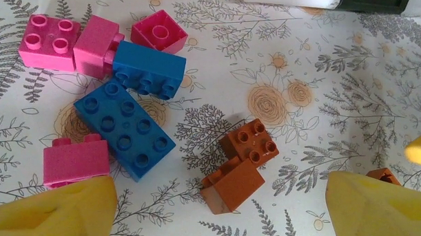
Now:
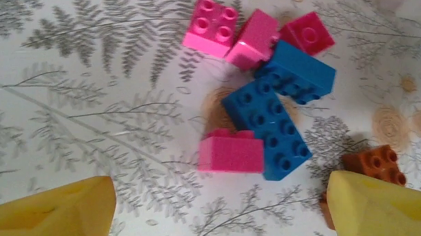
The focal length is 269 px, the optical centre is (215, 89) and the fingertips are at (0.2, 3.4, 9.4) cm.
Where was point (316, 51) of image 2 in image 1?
[167, 46]
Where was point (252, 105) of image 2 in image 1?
[100, 109]
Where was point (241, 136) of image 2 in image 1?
[83, 141]
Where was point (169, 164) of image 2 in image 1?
[15, 192]
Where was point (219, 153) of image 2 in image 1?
[54, 163]
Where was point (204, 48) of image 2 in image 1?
[46, 64]
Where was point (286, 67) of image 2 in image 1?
[130, 65]
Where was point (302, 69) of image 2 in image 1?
[148, 64]
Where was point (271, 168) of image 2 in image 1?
[131, 168]
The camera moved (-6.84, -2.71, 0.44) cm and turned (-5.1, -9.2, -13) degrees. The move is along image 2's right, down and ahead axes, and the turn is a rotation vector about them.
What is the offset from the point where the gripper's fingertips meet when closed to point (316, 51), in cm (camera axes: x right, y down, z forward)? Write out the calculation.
In image 1: (167, 46)
Lens distortion: small
With the camera's turn undone = (167, 46) rotated by (5.1, 9.2, 13) degrees = (223, 17)
Shift in x = 223 - 316 = -93 px
Pixels from centre = 223 - 215 = 8 px
Depth = (focal length * move right - pixels from centre * move ahead) / shift = (269 * (-6.84) - 8 * 0.44) / (-93) = (-1839.96 - 3.52) / (-93) = -1843.48 / (-93) = 19.8 cm
Right of the camera = (x - centre x) * depth / focal length = (316 - 215) * 19.8 / 269 = 7.4 cm
Down from the camera = (y - centre y) * depth / focal length = (51 - 89) * 19.8 / 269 = -2.8 cm
From the fingertips = (right, down, depth) - fingertips = (7.4, -2.8, 19.8) - (0.2, 3.4, 9.4) = (7.2, -6.2, 10.4) cm
Would closing now pinch that exact spot? no
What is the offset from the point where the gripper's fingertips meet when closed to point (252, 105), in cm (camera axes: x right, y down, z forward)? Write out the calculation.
In image 1: (100, 109)
Lens distortion: small
With the camera's turn undone = (100, 109) rotated by (5.1, 9.2, 13) degrees = (149, 64)
Shift in x = 149 - 252 = -103 px
Pixels from centre = 149 - 215 = -66 px
Depth = (focal length * move right - pixels from centre * move ahead) / shift = (269 * (-6.84) - (-66) * 0.44) / (-103) = (-1839.96 - (-29.04)) / (-103) = -1810.92 / (-103) = 17.6 cm
Right of the camera = (x - centre x) * depth / focal length = (252 - 215) * 17.6 / 269 = 2.4 cm
Down from the camera = (y - centre y) * depth / focal length = (105 - 89) * 17.6 / 269 = 1.0 cm
From the fingertips = (right, down, depth) - fingertips = (2.4, 1.0, 17.6) - (0.2, 3.4, 9.4) = (2.2, -2.4, 8.2) cm
Would closing now pinch that exact spot? no
